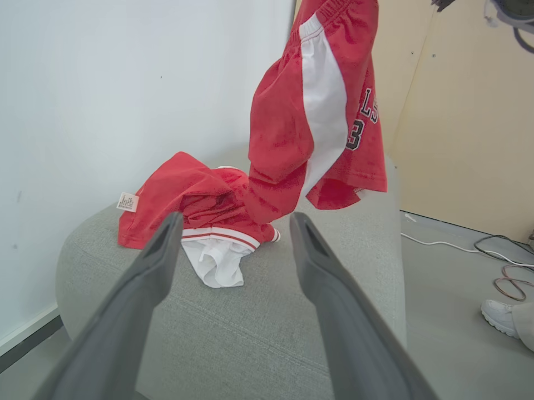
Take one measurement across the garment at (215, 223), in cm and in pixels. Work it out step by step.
True size ≈ 20.6 cm
Endpoints: (140, 189), (259, 244)
Apparent size = √((259 - 140)² + (244 - 189)²) = 131 px
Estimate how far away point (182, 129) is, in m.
0.824
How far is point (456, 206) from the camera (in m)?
1.188
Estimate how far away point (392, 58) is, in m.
1.061
